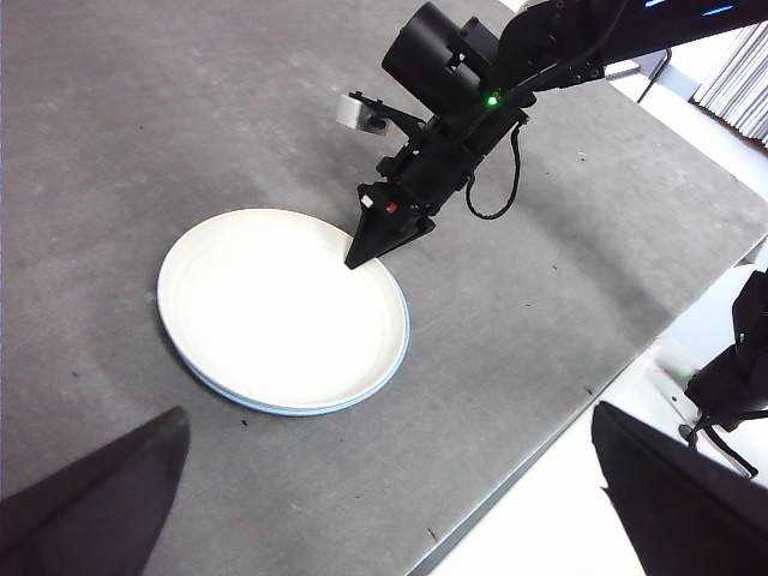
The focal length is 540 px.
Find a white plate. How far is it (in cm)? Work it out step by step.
Pixel: (292, 333)
Endpoints: (160, 271), (403, 353)
Span in the image = √((403 - 160)² + (353 - 271)²) = 256 px
Physical span ≈ 21.1 cm
Depth = focal length · physical span / span in the image = 540 · 21.1 / 256 = 44.5 cm
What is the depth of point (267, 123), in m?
0.646
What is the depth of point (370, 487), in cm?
40.4
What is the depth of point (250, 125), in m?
0.634
